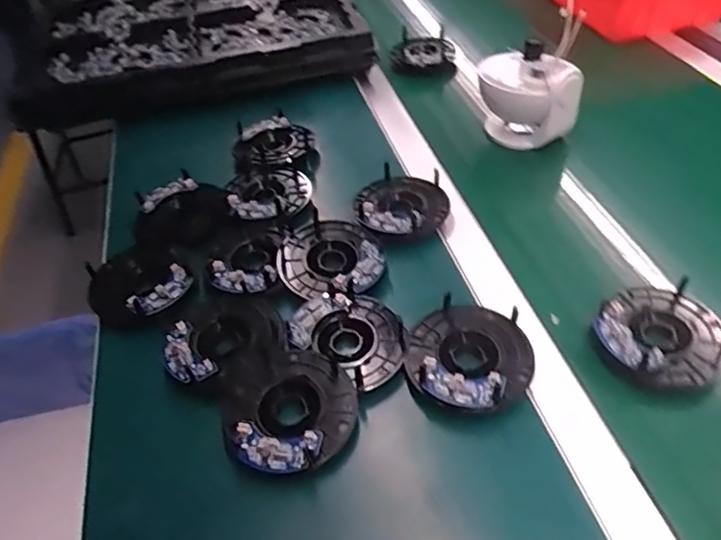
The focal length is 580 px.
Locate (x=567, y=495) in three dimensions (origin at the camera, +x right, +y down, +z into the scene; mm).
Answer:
(142, 154, 399)

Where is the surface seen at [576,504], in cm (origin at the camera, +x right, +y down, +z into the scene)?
(14.6, 15.8, 39.2)

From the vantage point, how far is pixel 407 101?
2.927 ft

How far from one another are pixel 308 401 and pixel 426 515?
12.4cm

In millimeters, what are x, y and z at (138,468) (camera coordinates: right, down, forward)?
(-172, 155, 453)

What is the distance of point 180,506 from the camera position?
1.391 feet

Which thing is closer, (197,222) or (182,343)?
(182,343)

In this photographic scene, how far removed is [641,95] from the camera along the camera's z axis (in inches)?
36.71

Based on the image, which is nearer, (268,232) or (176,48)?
(268,232)

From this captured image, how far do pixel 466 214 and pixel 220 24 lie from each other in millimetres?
603

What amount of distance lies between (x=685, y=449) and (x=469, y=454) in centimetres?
18.4

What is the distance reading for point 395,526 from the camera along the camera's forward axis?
416mm

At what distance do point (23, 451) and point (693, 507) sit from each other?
0.902 meters

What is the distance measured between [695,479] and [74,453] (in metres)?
0.862

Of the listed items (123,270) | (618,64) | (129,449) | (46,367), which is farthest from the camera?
(618,64)

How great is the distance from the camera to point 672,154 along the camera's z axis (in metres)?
0.950

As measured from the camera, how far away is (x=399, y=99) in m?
0.863

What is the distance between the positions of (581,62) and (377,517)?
793 mm

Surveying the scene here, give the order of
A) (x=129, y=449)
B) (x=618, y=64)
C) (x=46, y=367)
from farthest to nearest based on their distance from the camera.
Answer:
(x=618, y=64) > (x=46, y=367) > (x=129, y=449)

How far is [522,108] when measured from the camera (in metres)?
0.657

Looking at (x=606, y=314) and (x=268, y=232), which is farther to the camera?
(x=268, y=232)

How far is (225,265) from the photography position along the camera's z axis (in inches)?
22.62

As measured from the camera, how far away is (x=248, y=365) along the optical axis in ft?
1.622
